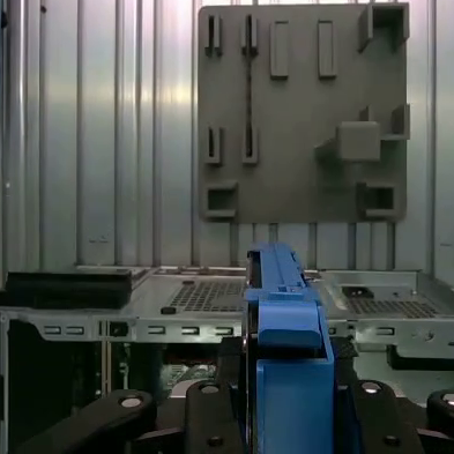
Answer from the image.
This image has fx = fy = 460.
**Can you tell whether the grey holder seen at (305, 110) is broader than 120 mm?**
Yes.

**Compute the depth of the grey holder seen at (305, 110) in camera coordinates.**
459 mm, roughly.

